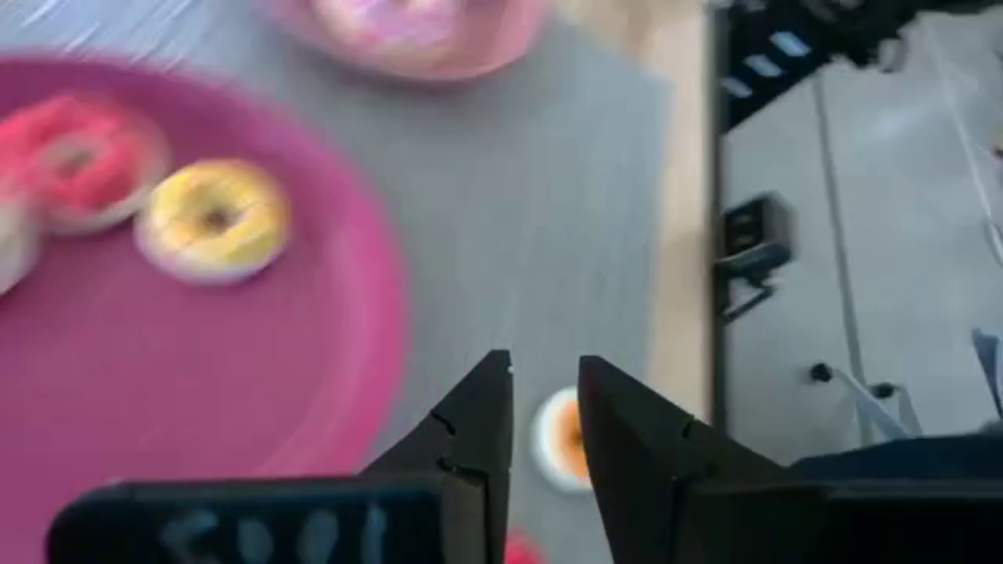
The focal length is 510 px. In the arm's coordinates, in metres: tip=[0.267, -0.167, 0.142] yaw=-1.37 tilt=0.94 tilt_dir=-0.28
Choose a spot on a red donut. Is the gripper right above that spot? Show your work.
Red donut: at (66, 152)
Going straight down, the gripper lands at: (341, 456)
Offset right in the image ~ -0.130 m
Offset up in the image ~ 0.106 m
Image right, in the arm's axes = (cos(yaw), sin(yaw)) = (cos(-1.37), sin(-1.37)) = (0.199, -0.980)
Image up, in the arm's axes = (-sin(yaw), cos(yaw)) = (0.980, 0.199)
Move = offset right * image right + offset up * image up = -0.130 * (0.199, -0.980) + 0.106 * (0.980, 0.199) = (0.078, 0.148) m
New position = tip + move = (0.267, -0.167) + (0.078, 0.148) = (0.345, -0.019) m
Length of the move = sqrt(0.078**2 + 0.148**2) = 0.167 m
Lined up (within 0.02 m)? 0.167 >= 0.02, so no
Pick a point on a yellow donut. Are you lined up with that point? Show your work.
Yellow donut: at (212, 218)
Going straight down, the gripper lands at: (341, 456)
Offset right in the image ~ -0.075 m
Offset up in the image ~ 0.094 m
Image right, in the arm's axes = (cos(yaw), sin(yaw)) = (cos(-1.37), sin(-1.37)) = (0.199, -0.980)
Image up, in the arm's axes = (-sin(yaw), cos(yaw)) = (0.980, 0.199)
Move = offset right * image right + offset up * image up = -0.075 * (0.199, -0.980) + 0.094 * (0.980, 0.199) = (0.077, 0.092) m
New position = tip + move = (0.267, -0.167) + (0.077, 0.092) = (0.344, -0.075) m
Length of the move = sqrt(0.077**2 + 0.092**2) = 0.120 m
Lined up (within 0.02 m)? 0.120 >= 0.02, so no
